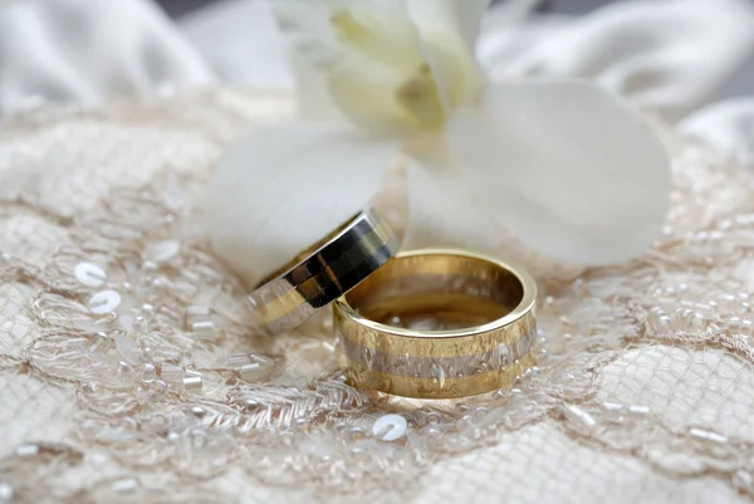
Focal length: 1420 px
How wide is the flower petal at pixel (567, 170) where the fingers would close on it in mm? 28 millimeters
